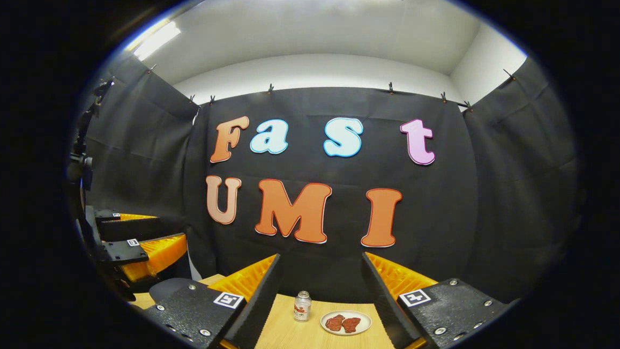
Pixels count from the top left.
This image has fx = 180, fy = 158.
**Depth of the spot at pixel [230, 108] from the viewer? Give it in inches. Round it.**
39 in.

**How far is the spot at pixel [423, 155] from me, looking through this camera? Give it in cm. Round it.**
Around 73 cm.

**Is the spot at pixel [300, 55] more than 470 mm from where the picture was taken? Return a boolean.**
true

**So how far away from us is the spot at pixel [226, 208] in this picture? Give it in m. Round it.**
The depth is 0.86 m.

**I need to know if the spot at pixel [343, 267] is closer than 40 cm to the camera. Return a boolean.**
false

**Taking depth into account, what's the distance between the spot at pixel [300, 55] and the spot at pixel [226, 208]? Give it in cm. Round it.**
~145 cm

